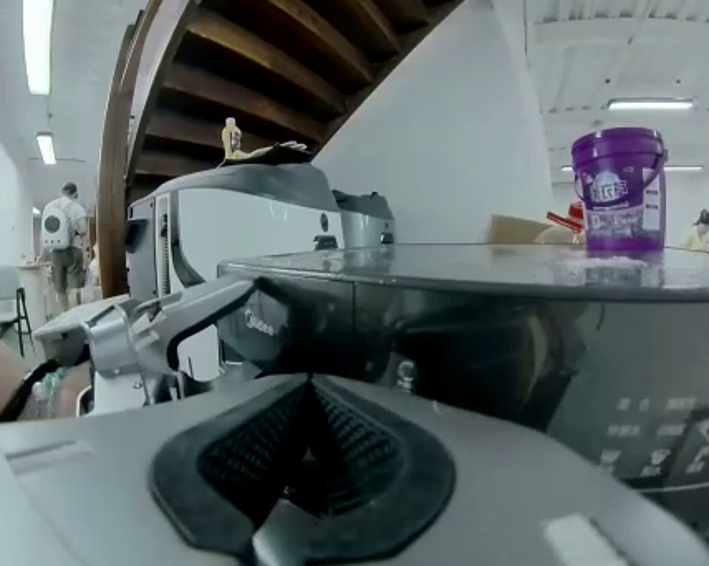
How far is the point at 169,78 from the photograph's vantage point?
0.70 meters

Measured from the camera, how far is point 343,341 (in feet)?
0.49

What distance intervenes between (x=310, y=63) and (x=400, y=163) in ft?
2.71

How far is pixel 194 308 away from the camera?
6.45 inches

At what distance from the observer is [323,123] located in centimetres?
162.2

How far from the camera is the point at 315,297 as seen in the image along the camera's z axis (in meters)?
0.15

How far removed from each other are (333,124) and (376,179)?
0.54 m

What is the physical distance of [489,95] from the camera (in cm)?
118.9

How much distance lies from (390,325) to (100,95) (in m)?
3.09

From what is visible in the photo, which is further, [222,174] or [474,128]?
[474,128]

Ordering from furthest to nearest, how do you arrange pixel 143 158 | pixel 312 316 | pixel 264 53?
pixel 143 158, pixel 264 53, pixel 312 316

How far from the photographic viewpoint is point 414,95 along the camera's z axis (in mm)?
1347

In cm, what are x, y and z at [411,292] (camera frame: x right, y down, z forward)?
(2.9, 0.5, 13.0)

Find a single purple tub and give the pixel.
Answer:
[617,189]

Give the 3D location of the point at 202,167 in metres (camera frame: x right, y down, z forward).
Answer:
(-0.967, -0.736, 1.321)

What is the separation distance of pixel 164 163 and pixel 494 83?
204.0cm

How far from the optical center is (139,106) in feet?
2.48

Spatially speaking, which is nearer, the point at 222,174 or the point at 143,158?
the point at 222,174
